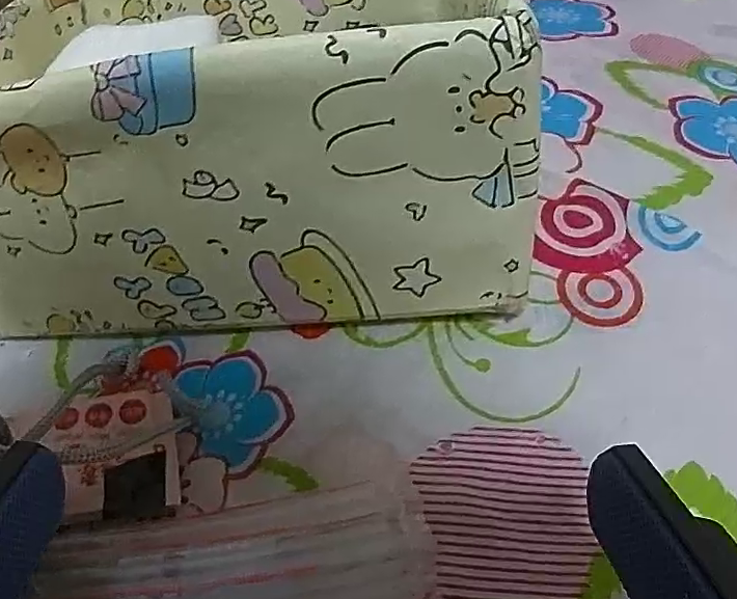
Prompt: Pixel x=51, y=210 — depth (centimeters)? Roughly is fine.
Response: 16 cm

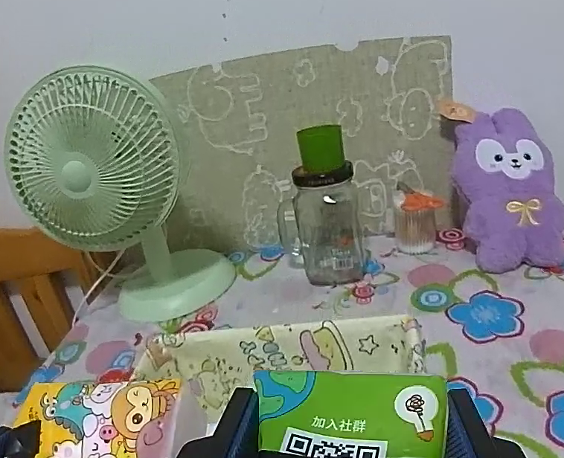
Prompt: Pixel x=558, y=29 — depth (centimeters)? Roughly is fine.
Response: 51 cm

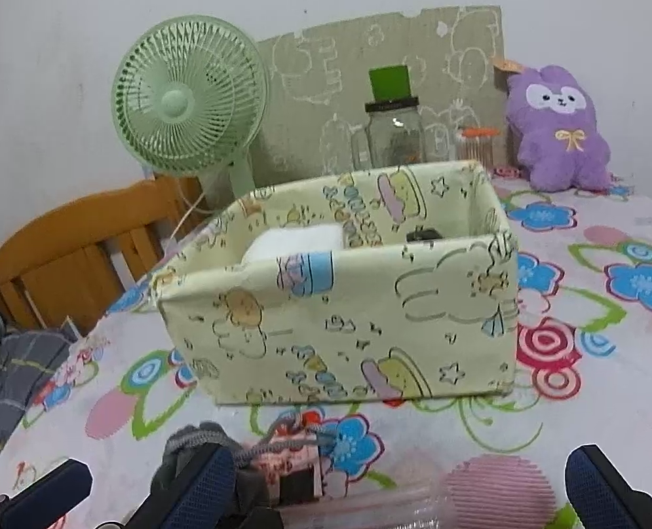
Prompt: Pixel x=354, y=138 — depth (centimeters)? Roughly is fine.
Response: 65 cm

